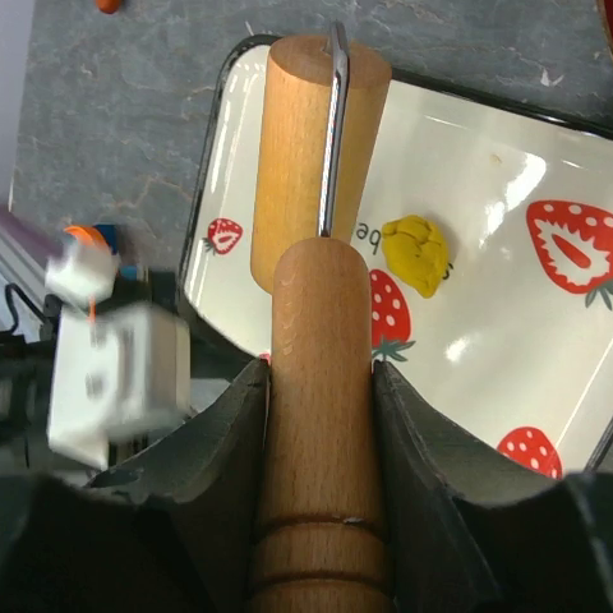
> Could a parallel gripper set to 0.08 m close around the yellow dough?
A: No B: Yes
B
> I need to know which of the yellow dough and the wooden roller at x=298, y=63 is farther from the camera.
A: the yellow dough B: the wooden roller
A
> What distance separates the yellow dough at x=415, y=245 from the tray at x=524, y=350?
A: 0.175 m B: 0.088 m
B
